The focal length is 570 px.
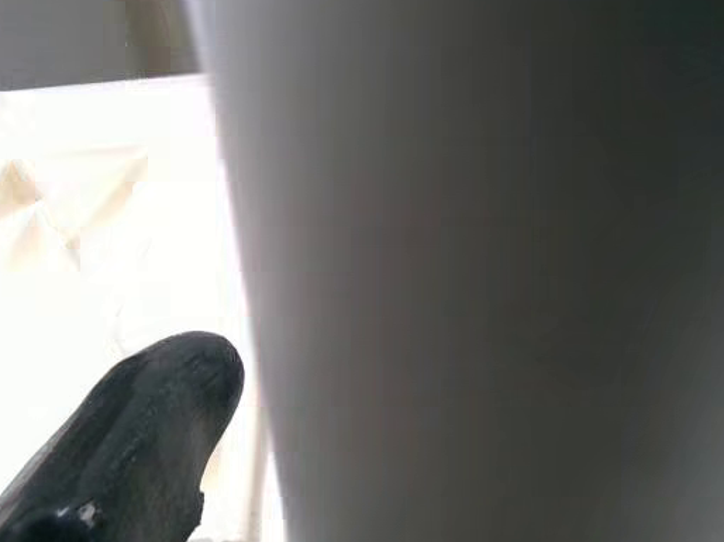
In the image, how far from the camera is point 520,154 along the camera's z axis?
0.190 ft

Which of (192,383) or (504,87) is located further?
(192,383)

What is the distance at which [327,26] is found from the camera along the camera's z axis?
68 millimetres

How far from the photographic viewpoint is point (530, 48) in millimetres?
53

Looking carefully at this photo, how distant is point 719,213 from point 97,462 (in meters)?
0.07

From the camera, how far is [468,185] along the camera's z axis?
6.2 centimetres

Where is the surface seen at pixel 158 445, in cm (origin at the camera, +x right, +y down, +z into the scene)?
(-2.4, 2.1, 6.6)

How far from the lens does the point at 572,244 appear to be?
61mm

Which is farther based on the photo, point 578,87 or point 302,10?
point 302,10

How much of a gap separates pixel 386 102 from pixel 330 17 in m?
0.01

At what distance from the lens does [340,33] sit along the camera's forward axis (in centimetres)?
6.6

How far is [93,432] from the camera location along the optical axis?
6.3cm

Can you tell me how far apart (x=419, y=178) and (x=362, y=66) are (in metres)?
0.01

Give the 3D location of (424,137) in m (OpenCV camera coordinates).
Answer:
(0.007, -0.014, 0.062)

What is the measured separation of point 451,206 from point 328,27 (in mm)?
26

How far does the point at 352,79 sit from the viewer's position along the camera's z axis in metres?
0.07

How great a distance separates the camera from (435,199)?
0.210 ft

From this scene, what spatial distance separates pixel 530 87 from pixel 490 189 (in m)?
0.01

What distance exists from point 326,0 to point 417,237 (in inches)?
1.16

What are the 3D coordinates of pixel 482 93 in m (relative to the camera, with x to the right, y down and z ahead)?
(0.012, -0.017, 0.057)
